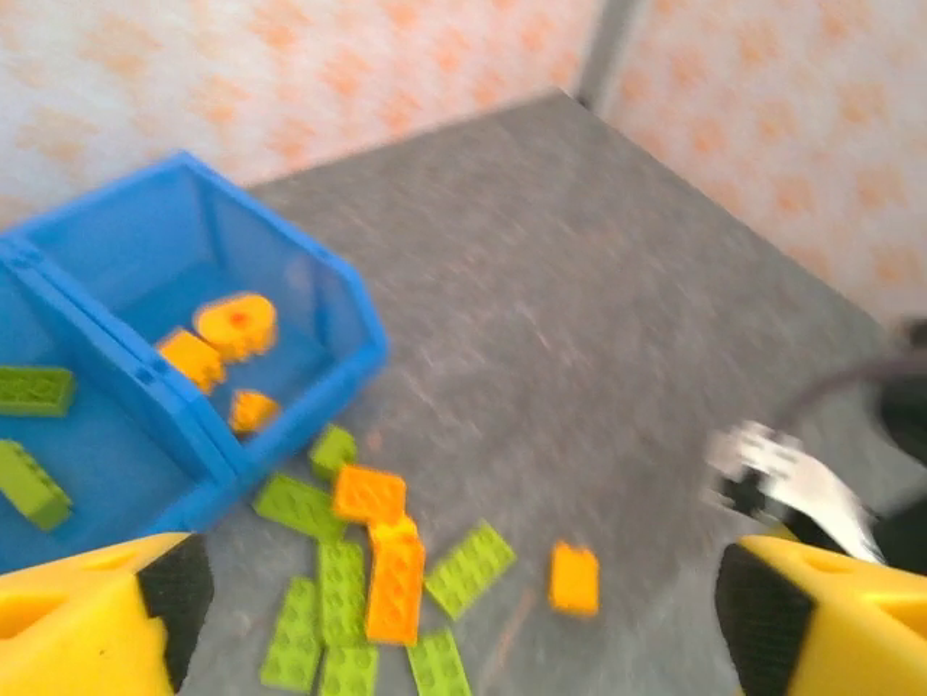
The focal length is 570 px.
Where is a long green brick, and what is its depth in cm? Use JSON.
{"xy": [478, 561], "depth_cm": 40.2}
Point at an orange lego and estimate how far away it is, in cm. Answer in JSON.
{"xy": [574, 569], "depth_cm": 41.2}
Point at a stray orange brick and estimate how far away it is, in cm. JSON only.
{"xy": [368, 493], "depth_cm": 40.9}
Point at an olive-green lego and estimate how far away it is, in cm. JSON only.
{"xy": [31, 390], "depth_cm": 42.6}
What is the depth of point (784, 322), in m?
0.622
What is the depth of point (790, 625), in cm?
7.7
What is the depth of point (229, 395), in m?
0.470
